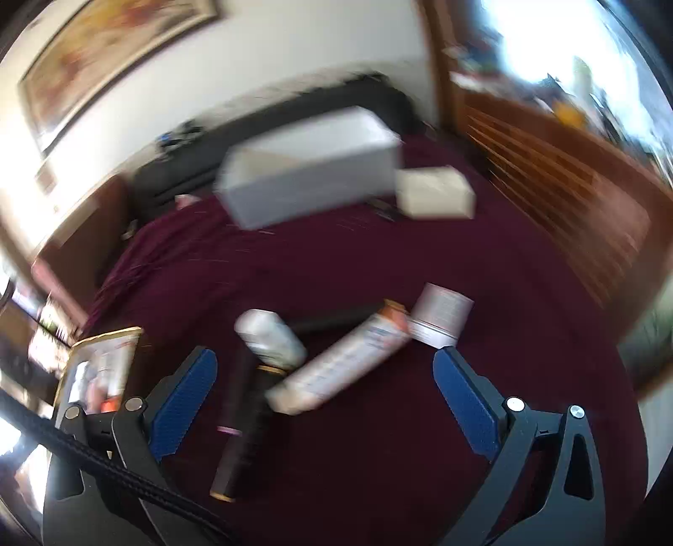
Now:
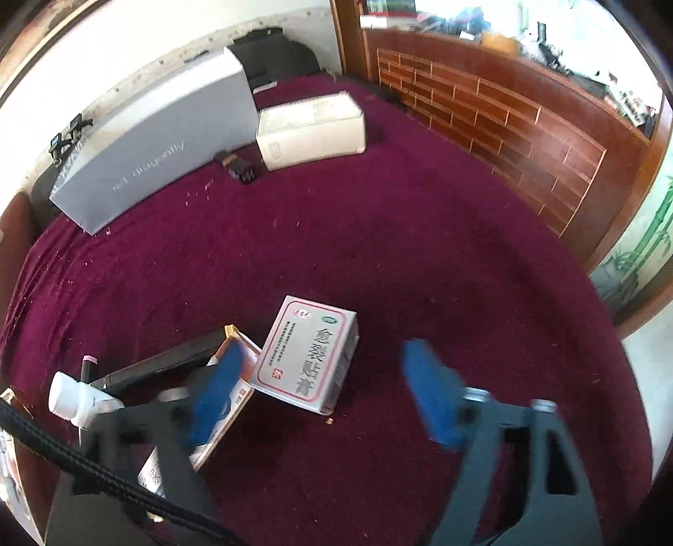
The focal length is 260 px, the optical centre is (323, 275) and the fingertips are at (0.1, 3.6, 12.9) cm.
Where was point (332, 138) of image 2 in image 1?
[452, 204]
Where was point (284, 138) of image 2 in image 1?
[418, 197]
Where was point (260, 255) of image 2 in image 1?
[409, 269]
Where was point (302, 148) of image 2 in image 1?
[430, 207]
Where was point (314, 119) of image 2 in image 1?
[439, 187]
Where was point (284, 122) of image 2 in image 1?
[417, 184]
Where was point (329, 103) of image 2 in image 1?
[448, 177]
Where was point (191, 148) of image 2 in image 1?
[348, 188]
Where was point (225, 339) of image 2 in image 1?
[383, 307]
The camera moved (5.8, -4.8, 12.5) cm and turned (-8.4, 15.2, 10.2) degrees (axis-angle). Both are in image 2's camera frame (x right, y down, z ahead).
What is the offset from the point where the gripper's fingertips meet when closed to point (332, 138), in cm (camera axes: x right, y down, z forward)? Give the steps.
In image 1: (452, 204)
Lens distortion: too large to triangulate
Depth ≈ 21.8 cm
Right of the camera ≈ 0.9 cm
Down from the camera ≈ -12.8 cm
From the fingertips = (right, down, depth) - fingertips = (0.9, -12.8, 21.8) - (0.1, 3.6, 12.9) = (0.8, -16.4, 8.9) cm
Would closing now pinch that exact spot? no
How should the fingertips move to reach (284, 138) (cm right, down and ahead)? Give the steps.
In image 1: (418, 197)
Lens distortion: too large to triangulate
Depth ≈ 21.3 cm
Right of the camera ≈ -3.6 cm
Down from the camera ≈ -12.6 cm
From the fingertips = (right, down, depth) - fingertips = (-3.6, -12.6, 21.3) - (0.1, 3.6, 12.9) = (-3.7, -16.2, 8.4) cm
Would closing now pinch that exact spot? no
